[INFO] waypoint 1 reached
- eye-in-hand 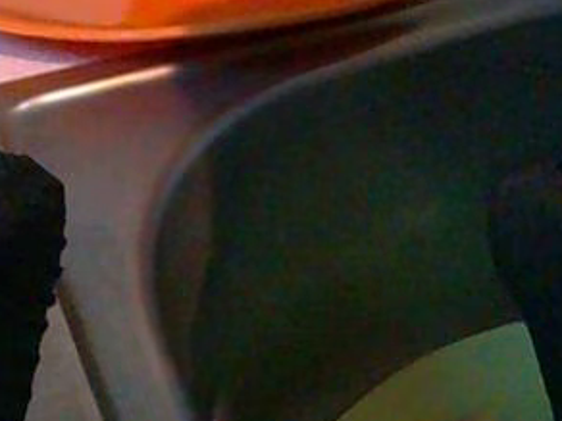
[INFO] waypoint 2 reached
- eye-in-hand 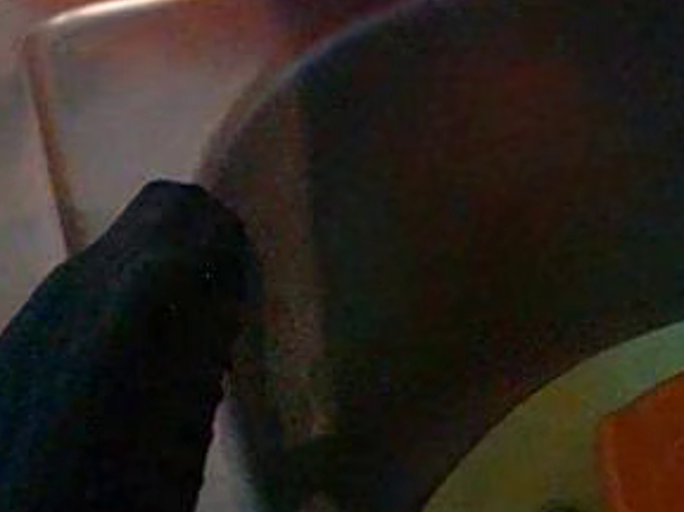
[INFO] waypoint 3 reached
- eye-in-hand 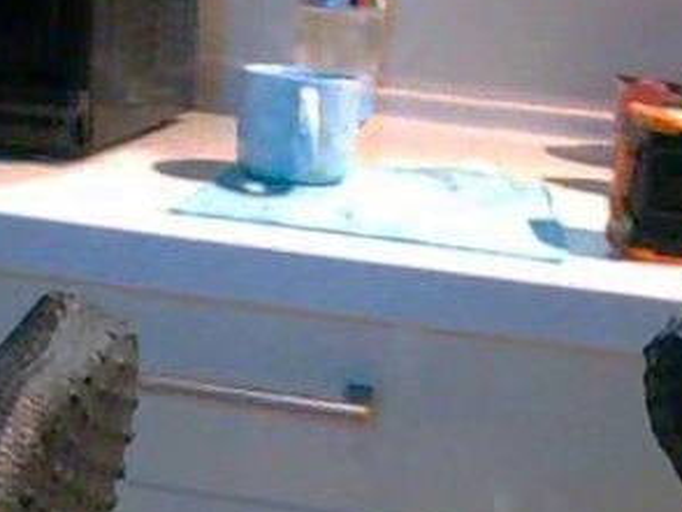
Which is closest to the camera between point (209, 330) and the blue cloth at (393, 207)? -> point (209, 330)
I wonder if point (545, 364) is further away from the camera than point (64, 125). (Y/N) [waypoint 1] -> N
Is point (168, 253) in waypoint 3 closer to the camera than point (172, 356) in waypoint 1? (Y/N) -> N
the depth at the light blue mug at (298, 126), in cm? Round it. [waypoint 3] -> approximately 60 centimetres
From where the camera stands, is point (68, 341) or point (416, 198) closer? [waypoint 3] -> point (68, 341)
